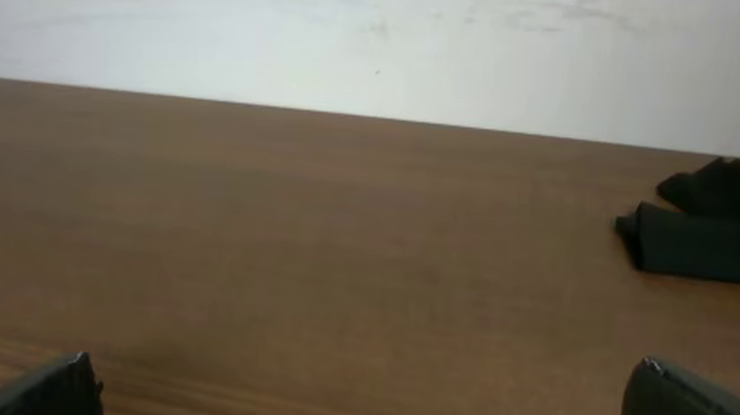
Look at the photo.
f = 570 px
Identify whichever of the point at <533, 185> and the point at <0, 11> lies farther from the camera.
point at <0, 11>
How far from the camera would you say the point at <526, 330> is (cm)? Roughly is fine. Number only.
36
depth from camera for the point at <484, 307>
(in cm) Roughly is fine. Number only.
37
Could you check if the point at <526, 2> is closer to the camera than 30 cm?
no
